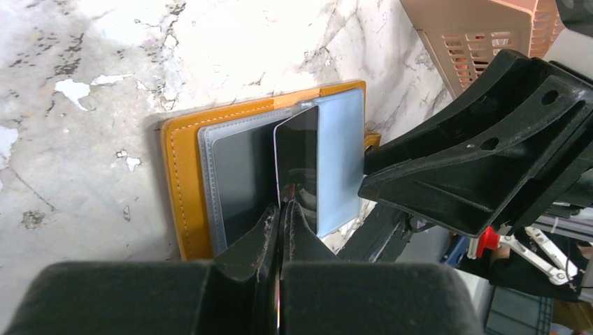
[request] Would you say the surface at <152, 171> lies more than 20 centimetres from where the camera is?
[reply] nope
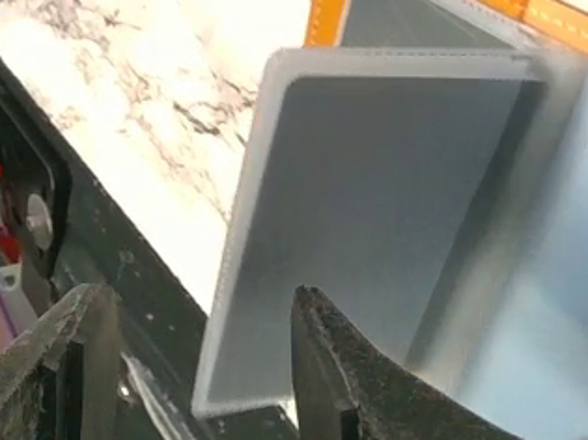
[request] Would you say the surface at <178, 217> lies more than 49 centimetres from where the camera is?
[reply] nope
